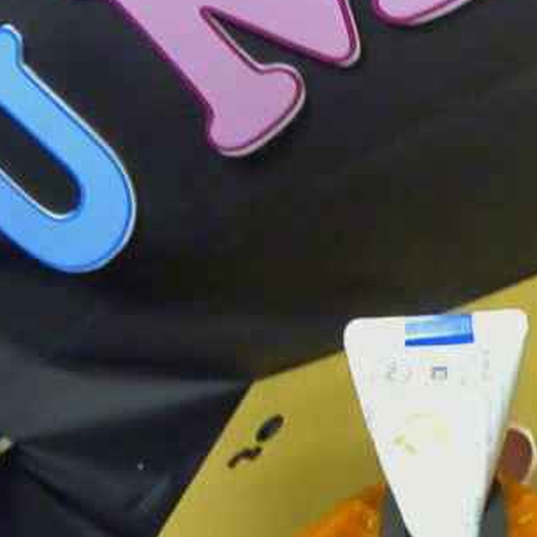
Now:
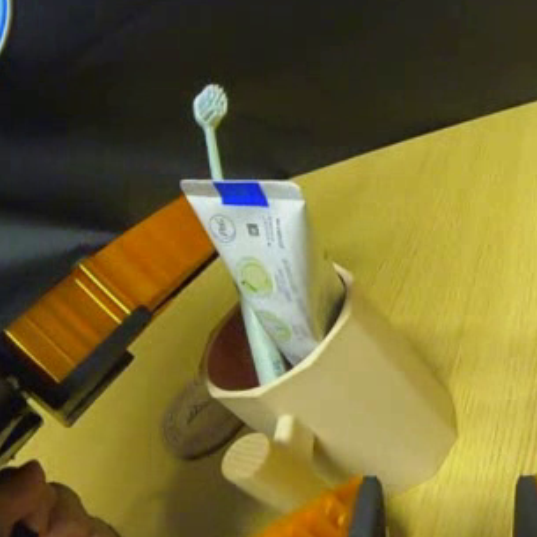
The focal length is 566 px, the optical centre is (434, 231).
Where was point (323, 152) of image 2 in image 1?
[438, 307]
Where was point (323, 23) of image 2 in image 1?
[432, 202]
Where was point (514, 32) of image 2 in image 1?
out of view
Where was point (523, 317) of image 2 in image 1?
out of view
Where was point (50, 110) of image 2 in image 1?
[177, 283]
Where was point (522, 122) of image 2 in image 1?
out of view
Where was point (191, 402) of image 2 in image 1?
out of view
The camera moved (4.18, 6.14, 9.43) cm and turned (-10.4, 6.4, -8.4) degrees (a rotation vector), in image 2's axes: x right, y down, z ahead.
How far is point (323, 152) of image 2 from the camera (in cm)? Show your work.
Match in image 1: (438, 307)
Lens distortion: too large to triangulate
Depth ≈ 56.7 cm
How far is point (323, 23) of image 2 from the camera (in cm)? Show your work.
Match in image 1: (432, 202)
Lens distortion: too large to triangulate
Depth ≈ 43.4 cm
